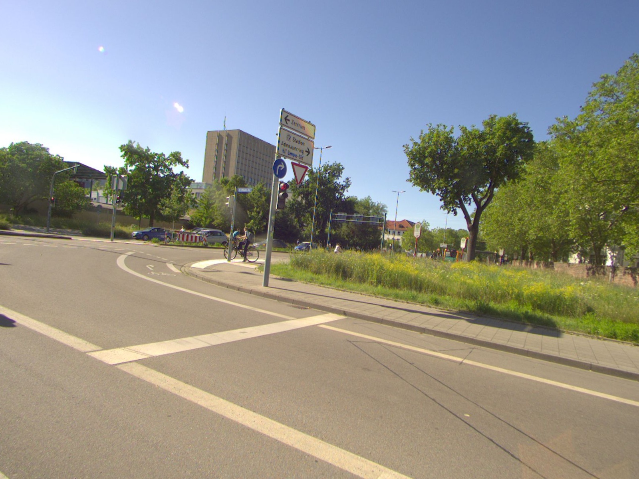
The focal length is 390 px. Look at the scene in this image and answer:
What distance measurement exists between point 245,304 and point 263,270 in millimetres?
6982

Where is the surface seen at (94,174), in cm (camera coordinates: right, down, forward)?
(-4301, -1191, 7449)

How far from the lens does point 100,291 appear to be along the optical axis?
28.2ft

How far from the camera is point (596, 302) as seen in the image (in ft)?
41.2

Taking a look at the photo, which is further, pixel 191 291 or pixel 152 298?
pixel 191 291

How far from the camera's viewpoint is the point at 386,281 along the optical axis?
14.1m

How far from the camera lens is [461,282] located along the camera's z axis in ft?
44.5

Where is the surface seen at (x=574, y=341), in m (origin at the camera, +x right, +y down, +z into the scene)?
(5.74, 2.21, 8.95)

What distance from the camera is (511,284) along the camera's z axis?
12.3 m

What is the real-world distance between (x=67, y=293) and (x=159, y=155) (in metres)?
52.7

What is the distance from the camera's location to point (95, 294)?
26.8 feet

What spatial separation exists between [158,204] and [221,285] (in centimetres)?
4209

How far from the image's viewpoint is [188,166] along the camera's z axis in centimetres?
5578

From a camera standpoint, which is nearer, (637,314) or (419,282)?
(637,314)

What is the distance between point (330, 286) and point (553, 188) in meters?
28.7

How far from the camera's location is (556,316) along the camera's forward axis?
11.3 m

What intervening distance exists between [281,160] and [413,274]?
5878 mm

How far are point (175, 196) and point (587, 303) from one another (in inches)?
1672

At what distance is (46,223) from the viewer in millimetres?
41348

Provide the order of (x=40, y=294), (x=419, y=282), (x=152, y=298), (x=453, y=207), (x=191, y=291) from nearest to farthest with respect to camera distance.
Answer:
(x=40, y=294)
(x=152, y=298)
(x=191, y=291)
(x=419, y=282)
(x=453, y=207)

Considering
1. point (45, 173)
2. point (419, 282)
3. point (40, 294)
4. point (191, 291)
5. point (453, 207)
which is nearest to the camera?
point (40, 294)

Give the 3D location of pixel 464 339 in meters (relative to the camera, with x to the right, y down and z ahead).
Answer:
(3.02, 2.02, 8.24)

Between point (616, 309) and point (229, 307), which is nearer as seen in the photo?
point (229, 307)
